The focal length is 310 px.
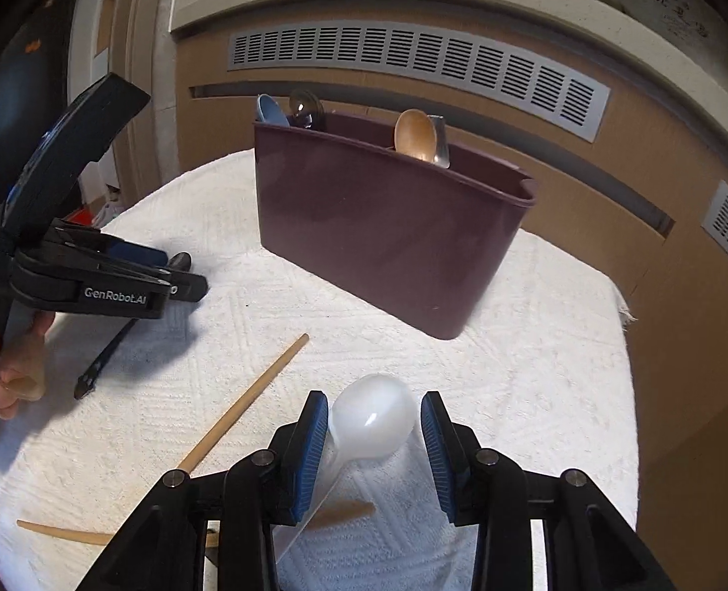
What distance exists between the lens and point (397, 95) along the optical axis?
348 millimetres

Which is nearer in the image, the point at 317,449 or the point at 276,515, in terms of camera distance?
the point at 276,515

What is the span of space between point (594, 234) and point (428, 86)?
283 mm

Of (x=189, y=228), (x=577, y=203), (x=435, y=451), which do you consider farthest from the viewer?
(x=577, y=203)

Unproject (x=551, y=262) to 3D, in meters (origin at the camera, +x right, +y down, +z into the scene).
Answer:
(0.214, -0.042, 0.303)

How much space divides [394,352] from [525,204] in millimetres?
113

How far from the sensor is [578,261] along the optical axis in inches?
12.83

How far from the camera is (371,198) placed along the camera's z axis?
0.536 feet

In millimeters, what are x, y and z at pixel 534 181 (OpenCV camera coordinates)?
(106, -74, 163)

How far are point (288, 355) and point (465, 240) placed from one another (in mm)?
115

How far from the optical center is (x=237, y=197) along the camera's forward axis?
31.2 cm

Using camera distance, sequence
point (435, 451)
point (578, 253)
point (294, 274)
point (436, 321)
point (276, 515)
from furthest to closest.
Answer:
1. point (578, 253)
2. point (294, 274)
3. point (436, 321)
4. point (435, 451)
5. point (276, 515)

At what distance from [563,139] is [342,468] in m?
0.39

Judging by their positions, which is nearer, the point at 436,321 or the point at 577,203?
the point at 436,321

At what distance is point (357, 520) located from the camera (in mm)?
108

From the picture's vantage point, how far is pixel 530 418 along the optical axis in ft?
0.51

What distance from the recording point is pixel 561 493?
0.06m

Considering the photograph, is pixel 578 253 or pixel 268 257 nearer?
pixel 268 257

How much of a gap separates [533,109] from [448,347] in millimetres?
303

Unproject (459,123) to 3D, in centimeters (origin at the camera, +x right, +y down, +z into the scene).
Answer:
(11.9, -22.5, 33.6)

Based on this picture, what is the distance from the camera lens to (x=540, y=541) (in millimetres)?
97

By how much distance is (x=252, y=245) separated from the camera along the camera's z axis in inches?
9.68

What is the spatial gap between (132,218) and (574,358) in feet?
1.49
